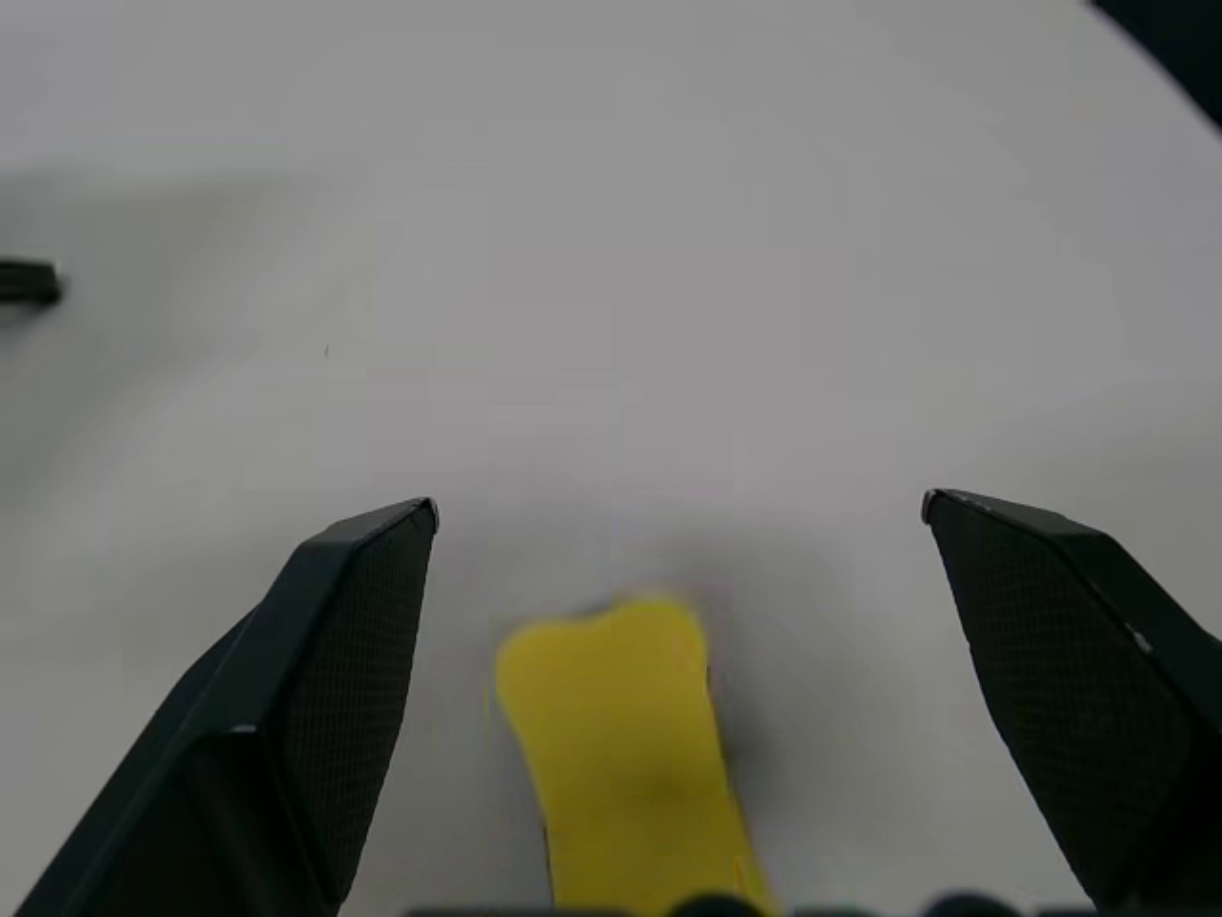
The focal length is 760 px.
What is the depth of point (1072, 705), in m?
0.073
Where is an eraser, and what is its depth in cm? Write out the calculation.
Pixel: (631, 755)
Opposite edges: (538, 800), (721, 751)
Apparent size = √((721 - 538)² + (800 - 751)²) = 189 px
True size ≈ 3.1 cm
Distance = focal length · true size / apparent size = 760 · 3.1 / 189 = 12.5 cm
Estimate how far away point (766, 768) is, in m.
0.135
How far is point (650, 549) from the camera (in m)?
0.159
